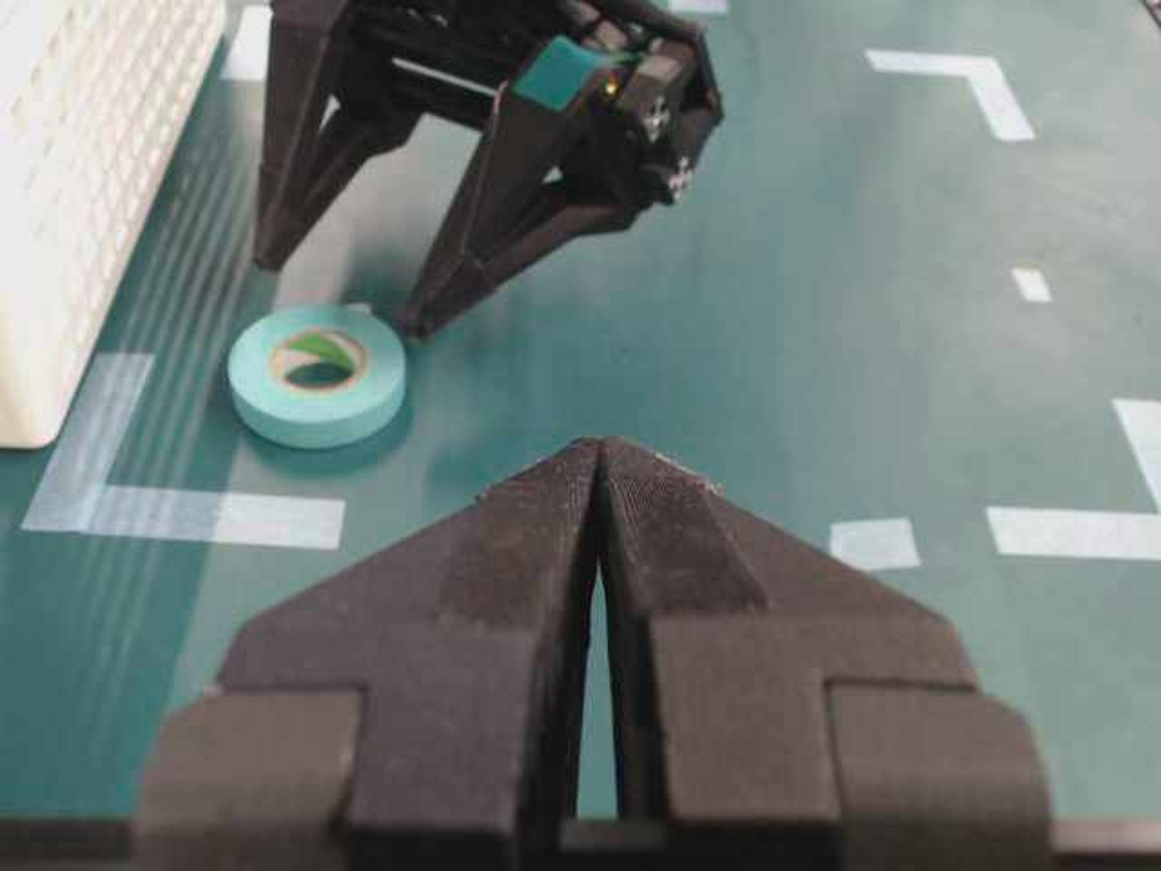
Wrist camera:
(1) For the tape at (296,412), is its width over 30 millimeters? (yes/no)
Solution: yes
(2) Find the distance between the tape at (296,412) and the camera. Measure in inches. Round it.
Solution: approx. 13 inches
